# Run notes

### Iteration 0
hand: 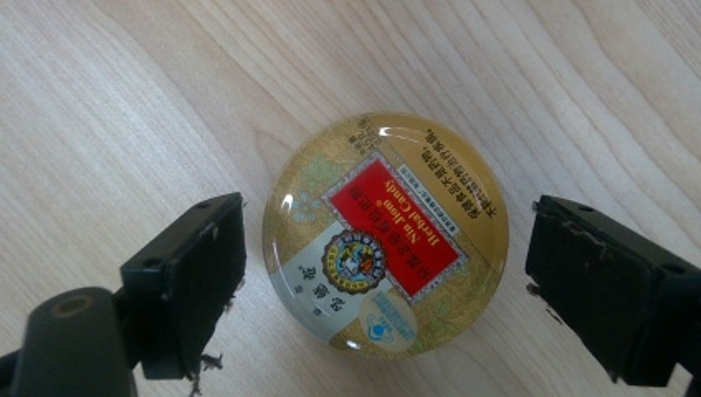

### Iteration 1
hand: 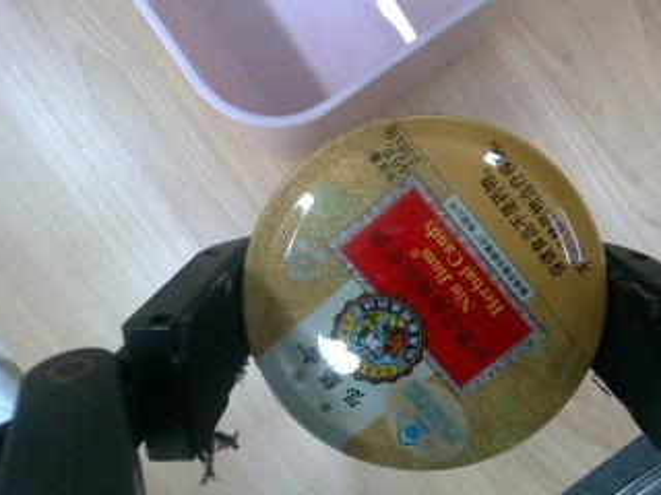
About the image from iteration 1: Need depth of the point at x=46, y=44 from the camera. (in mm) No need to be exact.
about 239 millimetres
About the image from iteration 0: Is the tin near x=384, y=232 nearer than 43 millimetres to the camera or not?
no
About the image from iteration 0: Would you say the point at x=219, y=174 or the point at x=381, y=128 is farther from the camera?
the point at x=219, y=174
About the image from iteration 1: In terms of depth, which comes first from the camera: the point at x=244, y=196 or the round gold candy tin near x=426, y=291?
the round gold candy tin near x=426, y=291
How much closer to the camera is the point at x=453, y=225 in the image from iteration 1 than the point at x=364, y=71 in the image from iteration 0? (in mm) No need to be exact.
45 millimetres
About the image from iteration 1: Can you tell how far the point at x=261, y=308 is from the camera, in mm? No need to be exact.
about 86 millimetres
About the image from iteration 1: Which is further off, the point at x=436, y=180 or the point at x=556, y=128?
the point at x=556, y=128
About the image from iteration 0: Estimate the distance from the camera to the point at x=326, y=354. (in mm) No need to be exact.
about 125 millimetres
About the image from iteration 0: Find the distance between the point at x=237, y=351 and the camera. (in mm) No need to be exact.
about 125 millimetres
